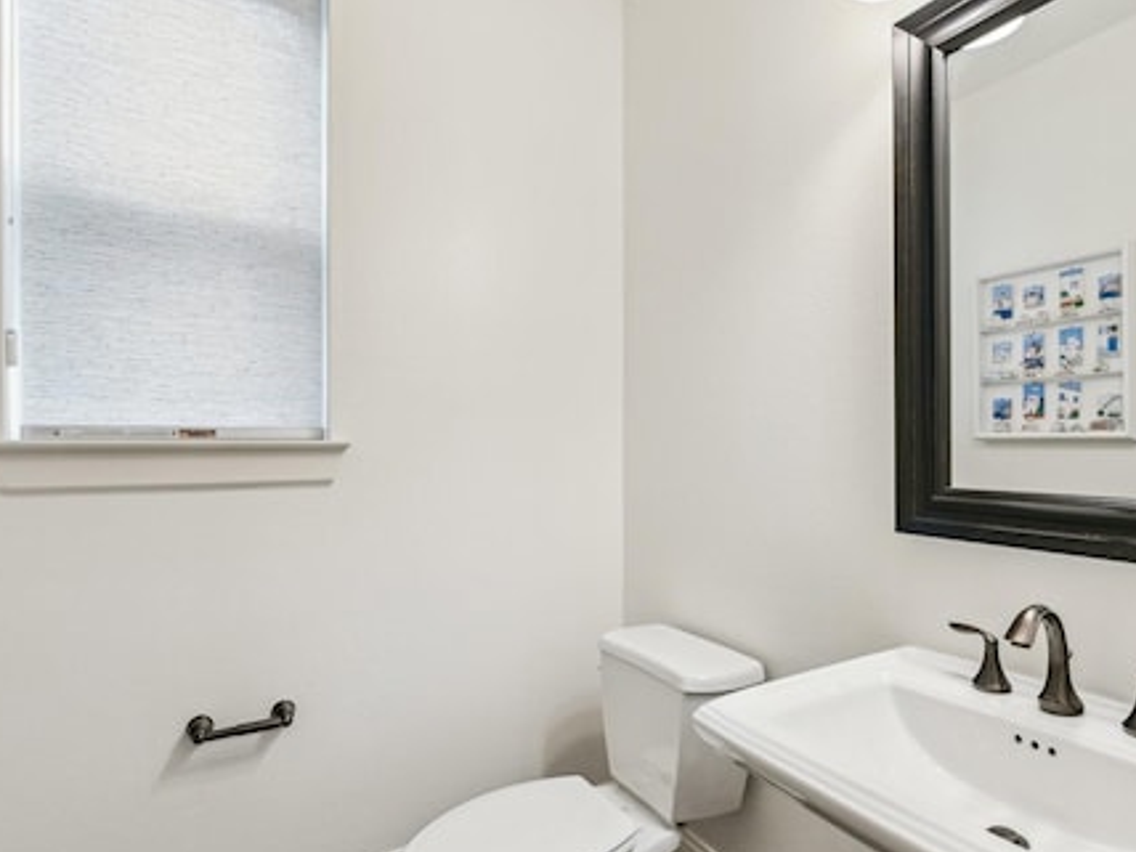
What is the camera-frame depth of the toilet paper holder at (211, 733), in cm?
145.7
